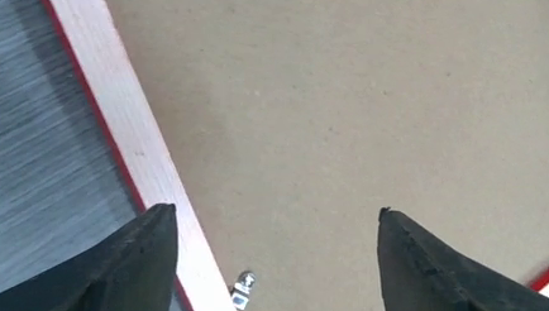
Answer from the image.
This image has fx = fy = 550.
**How far off is pixel (201, 173) from whoever took this picture in m?**
From the viewpoint of this photo, pixel (201, 173) is 0.216 meters away.

**Not the pixel distance, the real one: how far is pixel (144, 257) from pixel (184, 209) in m?**
In the real scene, pixel (144, 257) and pixel (184, 209) are separated by 0.092 meters, point to point.

**how much further is pixel (84, 201) than pixel (414, 258) from the cam
Give it in m.**
Subtracting the depth of pixel (414, 258) from that of pixel (84, 201) gives 0.100 meters.

**Please identify which of pixel (184, 209) and pixel (413, 94) is nearest the camera.**
From the camera's viewpoint, the closer of pixel (184, 209) and pixel (413, 94) is pixel (184, 209).

**What distance separates pixel (144, 257) from the camera in m?**
Pixel (144, 257) has a depth from the camera of 0.114 meters.

**Estimate the real-world distance between pixel (84, 201) and pixel (201, 173). Give it in m.**
Going straight from pixel (84, 201) to pixel (201, 173) covers 0.045 meters.

**what depth is pixel (135, 192) at
Give it in m.**
The camera sees pixel (135, 192) at a depth of 0.199 meters.

**Distance from pixel (135, 192) to pixel (414, 258) in m?**
Straight-line distance, pixel (414, 258) to pixel (135, 192): 0.122 meters.

